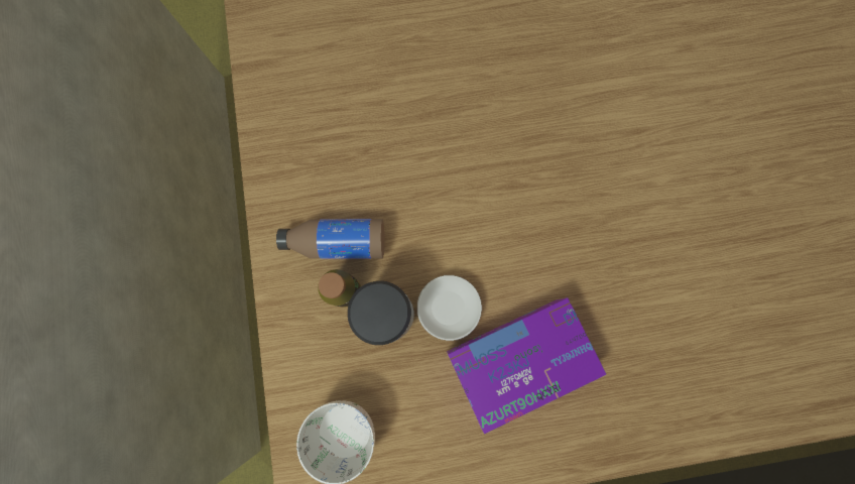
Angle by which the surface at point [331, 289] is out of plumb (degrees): 90
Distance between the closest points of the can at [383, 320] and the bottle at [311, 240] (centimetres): 3.8
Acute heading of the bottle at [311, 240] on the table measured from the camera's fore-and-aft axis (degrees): 90
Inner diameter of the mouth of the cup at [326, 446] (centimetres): 8.7
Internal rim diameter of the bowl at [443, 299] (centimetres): 8.2
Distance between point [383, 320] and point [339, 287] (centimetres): 6.7
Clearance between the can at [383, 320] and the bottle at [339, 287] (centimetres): 0.7
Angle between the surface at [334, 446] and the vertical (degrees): 90
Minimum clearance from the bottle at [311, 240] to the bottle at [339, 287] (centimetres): 1.9
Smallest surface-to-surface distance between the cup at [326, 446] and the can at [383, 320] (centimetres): 7.8
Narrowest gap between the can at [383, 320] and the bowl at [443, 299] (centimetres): 0.5
